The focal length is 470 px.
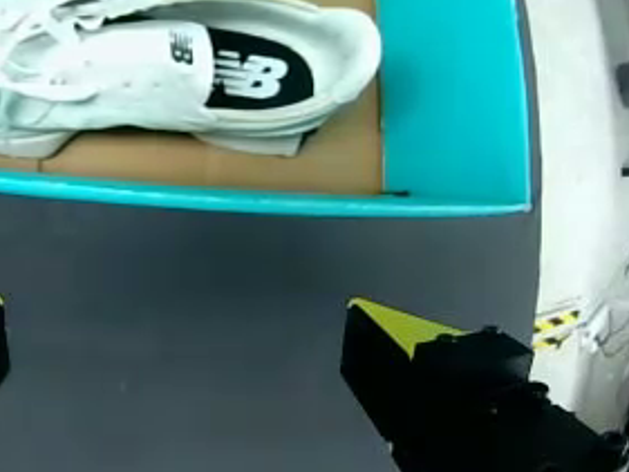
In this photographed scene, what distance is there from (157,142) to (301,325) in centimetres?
17.6

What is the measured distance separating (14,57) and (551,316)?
1.93 m

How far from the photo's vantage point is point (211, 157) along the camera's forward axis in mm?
314

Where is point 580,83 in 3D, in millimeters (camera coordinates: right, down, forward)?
(1147, -532, 1677)

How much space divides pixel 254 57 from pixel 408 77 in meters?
0.13

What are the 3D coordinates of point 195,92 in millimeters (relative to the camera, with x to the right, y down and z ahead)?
(-60, -73, 229)

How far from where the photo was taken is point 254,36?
27.3 cm

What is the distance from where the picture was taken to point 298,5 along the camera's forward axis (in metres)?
0.24

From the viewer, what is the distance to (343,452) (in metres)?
0.40

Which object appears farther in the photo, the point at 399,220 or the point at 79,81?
the point at 399,220

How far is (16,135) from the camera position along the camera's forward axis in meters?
0.23

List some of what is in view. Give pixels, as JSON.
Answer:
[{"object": "teal shoebox", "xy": [133, 184]}]

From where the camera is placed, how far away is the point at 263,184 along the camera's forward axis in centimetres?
33.2

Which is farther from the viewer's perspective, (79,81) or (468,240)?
(468,240)

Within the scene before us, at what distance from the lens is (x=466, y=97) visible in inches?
11.23

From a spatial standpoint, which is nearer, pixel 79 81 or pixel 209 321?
pixel 79 81

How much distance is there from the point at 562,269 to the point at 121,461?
1.78 meters

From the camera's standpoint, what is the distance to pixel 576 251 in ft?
5.68
